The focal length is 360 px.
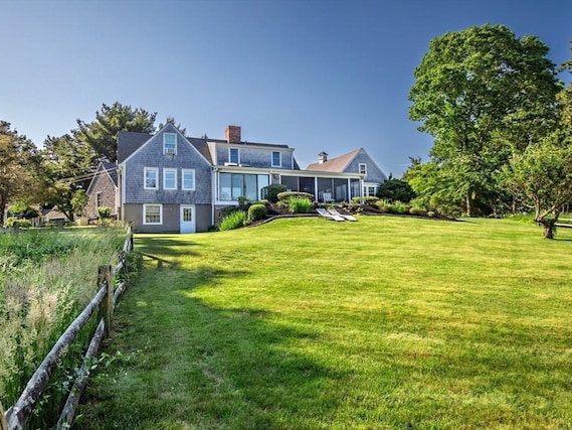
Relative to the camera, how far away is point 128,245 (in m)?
10.0

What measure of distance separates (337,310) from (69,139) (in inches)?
1894

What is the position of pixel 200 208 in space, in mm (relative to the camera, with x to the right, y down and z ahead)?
(-6112, -432, 25328)

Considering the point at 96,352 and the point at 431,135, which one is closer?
the point at 96,352

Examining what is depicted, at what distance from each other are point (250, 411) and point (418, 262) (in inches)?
282

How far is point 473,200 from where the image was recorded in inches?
1173

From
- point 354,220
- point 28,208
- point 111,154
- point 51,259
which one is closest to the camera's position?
point 51,259

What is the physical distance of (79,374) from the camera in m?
2.95

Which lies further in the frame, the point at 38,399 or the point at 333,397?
the point at 333,397

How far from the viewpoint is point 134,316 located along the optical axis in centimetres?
542

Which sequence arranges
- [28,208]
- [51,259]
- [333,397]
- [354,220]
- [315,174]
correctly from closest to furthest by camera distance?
1. [333,397]
2. [51,259]
3. [354,220]
4. [315,174]
5. [28,208]

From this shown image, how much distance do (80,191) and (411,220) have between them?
94.0 feet

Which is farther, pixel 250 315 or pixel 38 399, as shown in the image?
pixel 250 315

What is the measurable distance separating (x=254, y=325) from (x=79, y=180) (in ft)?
127

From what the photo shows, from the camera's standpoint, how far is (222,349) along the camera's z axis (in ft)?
13.8

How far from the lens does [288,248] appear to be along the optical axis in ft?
37.4

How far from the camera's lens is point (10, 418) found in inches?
72.7

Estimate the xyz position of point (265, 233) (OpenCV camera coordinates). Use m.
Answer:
(-0.89, 0.79, 15.61)

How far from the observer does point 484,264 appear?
8.89 meters

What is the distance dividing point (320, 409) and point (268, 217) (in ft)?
57.6

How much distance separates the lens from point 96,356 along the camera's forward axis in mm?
3872

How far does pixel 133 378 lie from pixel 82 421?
74 cm

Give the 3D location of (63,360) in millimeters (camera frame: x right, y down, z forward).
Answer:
(-1982, 1291, 3146)
